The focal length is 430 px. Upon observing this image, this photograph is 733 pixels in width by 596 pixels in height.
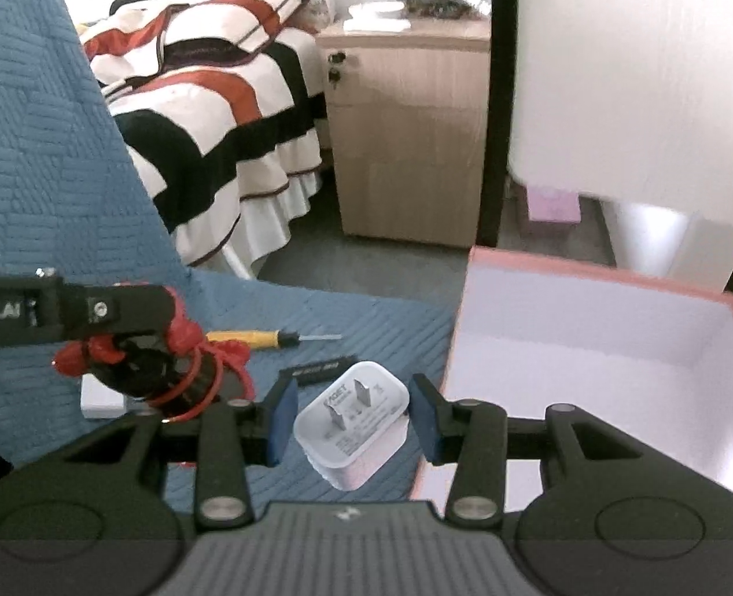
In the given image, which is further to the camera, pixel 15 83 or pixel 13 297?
pixel 15 83

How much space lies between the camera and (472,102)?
801 mm

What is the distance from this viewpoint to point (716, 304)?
0.332 meters

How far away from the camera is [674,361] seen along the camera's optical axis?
399 mm

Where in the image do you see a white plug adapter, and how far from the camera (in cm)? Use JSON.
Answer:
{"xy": [355, 422], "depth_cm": 12.8}

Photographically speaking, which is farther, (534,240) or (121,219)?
(534,240)

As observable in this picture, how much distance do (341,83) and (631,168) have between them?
2.247ft

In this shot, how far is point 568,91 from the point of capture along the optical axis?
291 millimetres

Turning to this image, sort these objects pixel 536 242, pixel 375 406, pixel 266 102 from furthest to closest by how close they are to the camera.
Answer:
pixel 536 242, pixel 266 102, pixel 375 406

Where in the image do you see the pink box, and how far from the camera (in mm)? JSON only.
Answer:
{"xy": [604, 278], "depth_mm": 365}

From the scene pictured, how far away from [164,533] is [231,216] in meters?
0.710

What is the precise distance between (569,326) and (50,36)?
625 millimetres

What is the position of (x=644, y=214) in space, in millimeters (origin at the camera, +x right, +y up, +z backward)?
(602, 174, -785)

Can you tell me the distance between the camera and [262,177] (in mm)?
769

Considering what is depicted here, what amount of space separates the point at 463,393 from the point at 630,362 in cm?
19.8

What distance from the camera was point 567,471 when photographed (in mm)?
64

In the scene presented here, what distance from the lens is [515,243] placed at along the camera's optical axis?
1.125 m

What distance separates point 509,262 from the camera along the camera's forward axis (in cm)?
38.1

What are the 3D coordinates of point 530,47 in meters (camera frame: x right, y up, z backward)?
(0.129, 0.191, -0.277)
